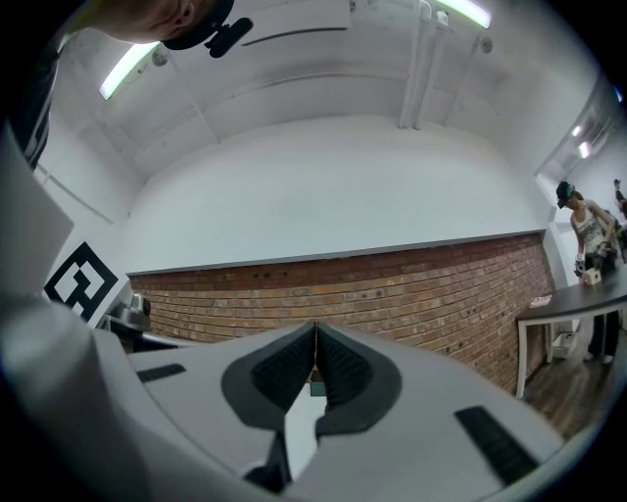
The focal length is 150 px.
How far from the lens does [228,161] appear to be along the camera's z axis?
126.9 centimetres

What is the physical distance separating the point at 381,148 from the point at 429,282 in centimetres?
114.2

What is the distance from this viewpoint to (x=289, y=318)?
788mm

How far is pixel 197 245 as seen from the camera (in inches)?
35.19

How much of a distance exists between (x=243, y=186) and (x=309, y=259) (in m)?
0.81

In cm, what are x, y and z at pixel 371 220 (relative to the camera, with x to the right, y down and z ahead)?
(32.6, -17.0, 81.1)

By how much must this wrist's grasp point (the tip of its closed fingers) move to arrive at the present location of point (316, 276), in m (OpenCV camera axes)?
(0.018, 0.103, 0.759)

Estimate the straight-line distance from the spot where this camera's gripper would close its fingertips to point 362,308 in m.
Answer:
0.76

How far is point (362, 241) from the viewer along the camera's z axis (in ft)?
2.51

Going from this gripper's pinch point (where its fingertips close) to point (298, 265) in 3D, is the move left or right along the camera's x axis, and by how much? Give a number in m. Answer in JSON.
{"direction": "left", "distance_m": 0.096}

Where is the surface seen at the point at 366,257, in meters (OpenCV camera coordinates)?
(0.317, 0.047, 0.875)

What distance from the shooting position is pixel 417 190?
0.87 m

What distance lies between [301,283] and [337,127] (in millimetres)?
1571

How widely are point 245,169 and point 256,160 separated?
0.441ft

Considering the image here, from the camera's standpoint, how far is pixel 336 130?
49.68 inches

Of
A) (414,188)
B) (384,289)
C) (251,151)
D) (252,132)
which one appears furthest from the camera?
(252,132)

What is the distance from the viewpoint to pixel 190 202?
1.11 meters

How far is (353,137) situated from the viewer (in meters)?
1.19

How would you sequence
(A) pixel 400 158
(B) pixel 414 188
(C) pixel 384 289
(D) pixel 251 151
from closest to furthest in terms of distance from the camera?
1. (C) pixel 384 289
2. (B) pixel 414 188
3. (A) pixel 400 158
4. (D) pixel 251 151

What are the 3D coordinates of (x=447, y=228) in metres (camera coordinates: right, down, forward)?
(0.823, -0.129, 0.738)

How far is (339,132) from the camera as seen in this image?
48.90 inches

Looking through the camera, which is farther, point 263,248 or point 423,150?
point 423,150

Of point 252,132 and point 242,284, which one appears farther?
point 252,132

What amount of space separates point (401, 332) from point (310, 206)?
2.982 ft

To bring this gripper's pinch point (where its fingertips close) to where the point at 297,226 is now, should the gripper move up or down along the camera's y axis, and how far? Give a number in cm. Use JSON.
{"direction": "up", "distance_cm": 18.4}

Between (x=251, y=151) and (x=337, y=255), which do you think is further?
(x=251, y=151)

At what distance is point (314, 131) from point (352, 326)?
1732 millimetres
